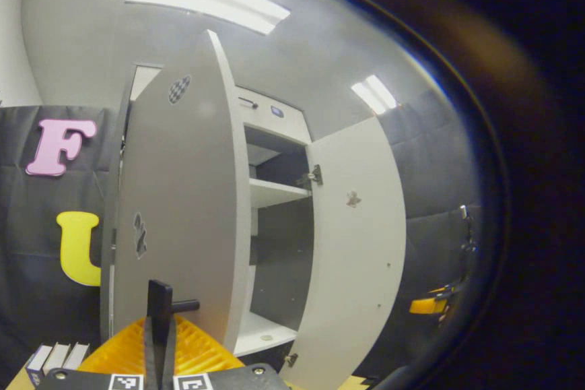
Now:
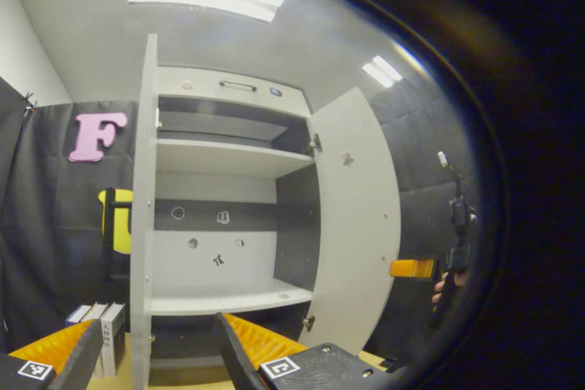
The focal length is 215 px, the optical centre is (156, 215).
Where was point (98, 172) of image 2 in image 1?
[58, 189]
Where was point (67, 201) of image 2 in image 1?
[23, 221]
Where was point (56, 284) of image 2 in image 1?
[13, 319]
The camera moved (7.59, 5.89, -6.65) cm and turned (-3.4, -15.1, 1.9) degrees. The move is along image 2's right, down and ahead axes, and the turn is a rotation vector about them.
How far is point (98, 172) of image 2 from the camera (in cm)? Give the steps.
Same point in image 1: (58, 189)
Lens distortion: too large to triangulate
Depth ≈ 79.8 cm
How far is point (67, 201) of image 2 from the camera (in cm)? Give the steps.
Same point in image 1: (23, 221)
Lens distortion: too large to triangulate
Depth ≈ 77.2 cm
